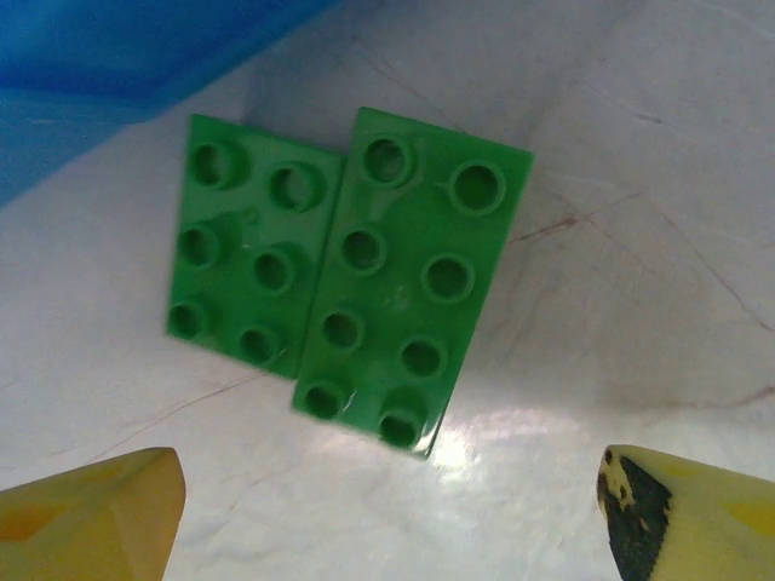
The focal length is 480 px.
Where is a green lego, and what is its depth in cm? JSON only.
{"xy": [429, 194], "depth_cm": 8.3}
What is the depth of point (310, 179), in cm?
8.5
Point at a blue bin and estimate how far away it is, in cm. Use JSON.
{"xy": [90, 67], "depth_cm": 6.7}
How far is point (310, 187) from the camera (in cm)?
8.5
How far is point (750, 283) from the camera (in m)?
0.093
